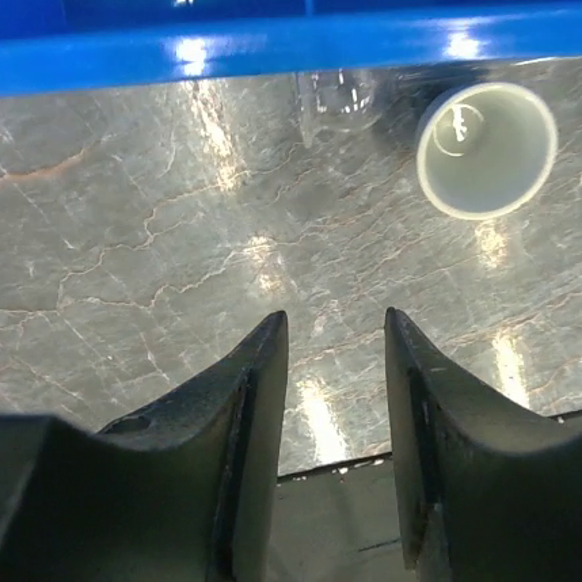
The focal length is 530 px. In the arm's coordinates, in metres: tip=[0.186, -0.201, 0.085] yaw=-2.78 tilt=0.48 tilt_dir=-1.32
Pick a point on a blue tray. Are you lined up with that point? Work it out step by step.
Blue tray: at (10, 11)
Going straight down, the gripper lands at: (326, 232)
Gap right in the image ≈ -0.079 m
Gap up in the image ≈ 0.081 m
Image right, in the arm's axes = (cos(yaw), sin(yaw)) = (cos(-2.78), sin(-2.78)) = (-0.935, -0.354)
Image up, in the arm's axes = (-sin(yaw), cos(yaw)) = (0.354, -0.935)
Move = gap right × image right + gap up × image up = -0.079 × (-0.935, -0.354) + 0.081 × (0.354, -0.935) = (0.103, -0.048) m
Goal = tip + move = (0.186, -0.201) + (0.103, -0.048) = (0.289, -0.249) m
Length of the move = √(0.103² + (-0.048)²) = 0.114 m
Lined up (within 0.02 m)? 0.114 ≥ 0.02, so no
